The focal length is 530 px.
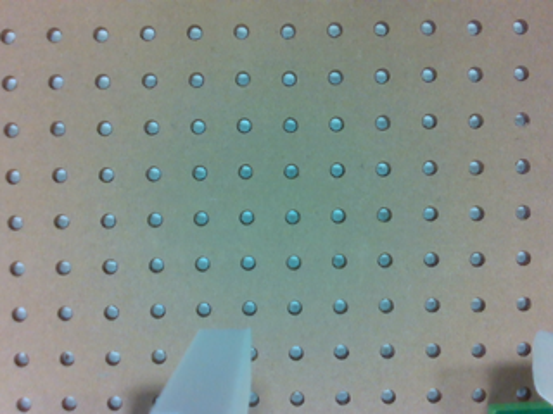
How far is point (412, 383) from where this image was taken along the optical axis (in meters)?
0.03

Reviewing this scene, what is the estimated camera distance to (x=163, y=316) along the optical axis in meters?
0.29

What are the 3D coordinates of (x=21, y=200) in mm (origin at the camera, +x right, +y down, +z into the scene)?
(-139, -3, 291)

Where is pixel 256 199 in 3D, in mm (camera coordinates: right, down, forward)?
(-12, -4, 291)

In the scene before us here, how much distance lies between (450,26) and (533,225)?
0.12 m

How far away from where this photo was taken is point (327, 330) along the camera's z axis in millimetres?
63

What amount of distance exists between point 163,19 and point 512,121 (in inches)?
7.77

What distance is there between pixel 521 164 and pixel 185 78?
7.41 inches

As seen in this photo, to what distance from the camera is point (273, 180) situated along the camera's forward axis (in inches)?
11.46

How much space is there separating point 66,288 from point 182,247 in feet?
0.22

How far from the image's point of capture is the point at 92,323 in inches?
11.53

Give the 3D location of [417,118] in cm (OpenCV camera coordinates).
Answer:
(7.6, -4.8, 29.0)

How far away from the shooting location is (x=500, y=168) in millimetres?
290

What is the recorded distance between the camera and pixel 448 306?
0.960ft

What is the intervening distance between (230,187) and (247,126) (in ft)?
0.11

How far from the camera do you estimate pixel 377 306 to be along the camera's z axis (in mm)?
39

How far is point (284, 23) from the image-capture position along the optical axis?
0.29m

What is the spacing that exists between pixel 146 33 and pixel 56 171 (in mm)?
90
